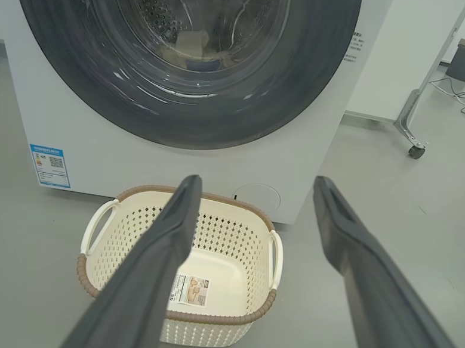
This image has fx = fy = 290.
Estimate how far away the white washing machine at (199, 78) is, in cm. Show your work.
True span: about 58.8 cm
Edge pixels: (13, 78), (357, 78)
Apparent span = 357 - 13 = 344 px
Depth = focal length * true span / apparent span = 290 * 58.8 / 344 = 49.6 cm
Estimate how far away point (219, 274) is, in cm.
57.2
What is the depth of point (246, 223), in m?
0.56
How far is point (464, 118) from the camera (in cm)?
184.0
